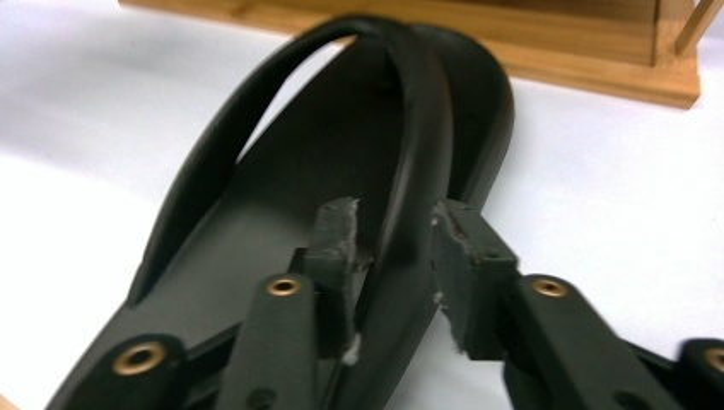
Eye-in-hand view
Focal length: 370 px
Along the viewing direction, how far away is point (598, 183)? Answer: approx. 17.4 centimeters
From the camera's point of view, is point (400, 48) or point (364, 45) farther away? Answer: point (364, 45)
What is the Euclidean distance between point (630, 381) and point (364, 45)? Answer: approx. 21.0 centimeters
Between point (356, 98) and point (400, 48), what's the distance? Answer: approx. 5.4 centimeters
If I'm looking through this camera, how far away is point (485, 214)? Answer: approx. 16.9 centimeters
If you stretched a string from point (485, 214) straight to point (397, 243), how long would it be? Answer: approx. 9.2 centimeters
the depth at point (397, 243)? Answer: approx. 9.1 centimeters
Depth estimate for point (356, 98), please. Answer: approx. 19.0 centimeters
